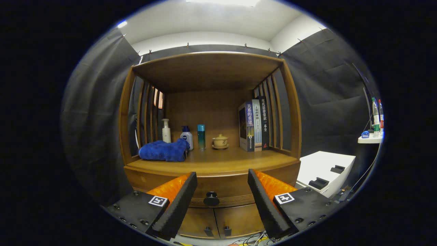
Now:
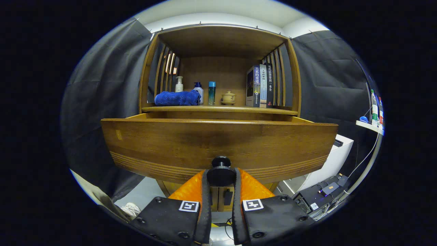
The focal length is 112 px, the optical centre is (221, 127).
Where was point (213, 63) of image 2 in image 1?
[200, 100]
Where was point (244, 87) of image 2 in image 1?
[236, 126]
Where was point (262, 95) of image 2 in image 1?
[256, 138]
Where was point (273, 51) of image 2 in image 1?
[266, 79]
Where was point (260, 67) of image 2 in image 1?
[253, 104]
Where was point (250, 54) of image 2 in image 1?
[240, 85]
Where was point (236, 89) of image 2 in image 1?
[227, 129]
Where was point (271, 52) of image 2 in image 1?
[263, 80]
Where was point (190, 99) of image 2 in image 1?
[175, 156]
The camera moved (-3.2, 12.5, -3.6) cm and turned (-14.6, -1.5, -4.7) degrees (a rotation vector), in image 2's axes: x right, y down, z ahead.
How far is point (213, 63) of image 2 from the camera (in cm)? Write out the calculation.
In image 1: (200, 100)
Lens distortion: too large to triangulate
Depth by eye ≈ 60.1 cm
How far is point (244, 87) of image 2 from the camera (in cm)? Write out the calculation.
In image 1: (236, 126)
Lens distortion: too large to triangulate
Depth by eye ≈ 65.4 cm
